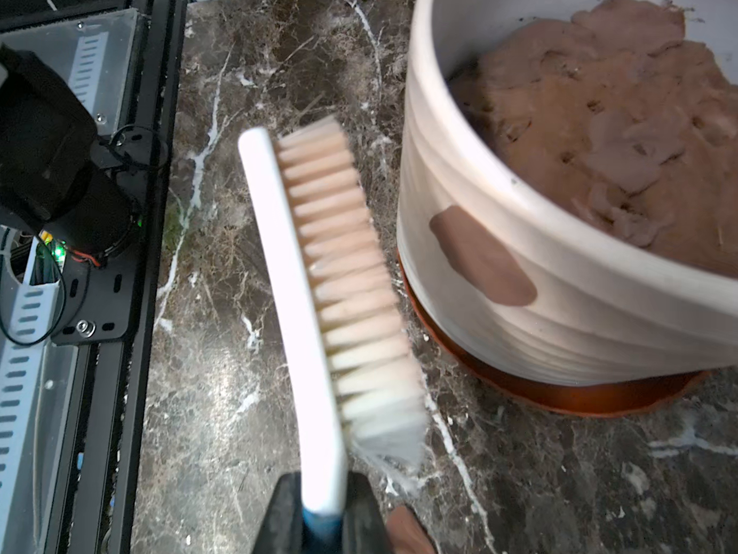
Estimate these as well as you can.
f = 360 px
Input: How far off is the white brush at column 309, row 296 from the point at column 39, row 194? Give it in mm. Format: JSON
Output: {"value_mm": 233}
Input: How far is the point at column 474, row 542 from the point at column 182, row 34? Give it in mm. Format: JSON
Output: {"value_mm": 527}
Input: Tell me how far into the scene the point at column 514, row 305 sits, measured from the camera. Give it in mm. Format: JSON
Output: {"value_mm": 145}
